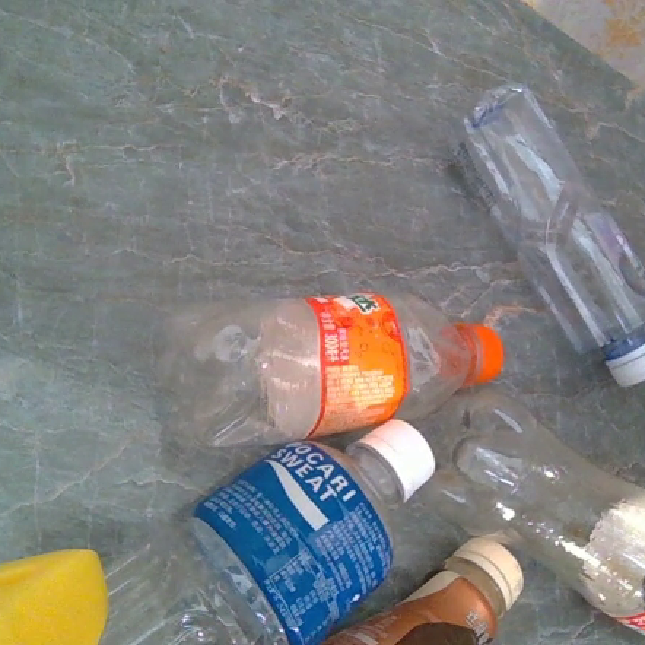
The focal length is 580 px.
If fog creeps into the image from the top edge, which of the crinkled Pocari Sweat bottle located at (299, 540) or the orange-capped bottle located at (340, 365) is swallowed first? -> the orange-capped bottle
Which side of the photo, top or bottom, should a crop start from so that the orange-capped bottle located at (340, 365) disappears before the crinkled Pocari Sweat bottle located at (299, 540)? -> top
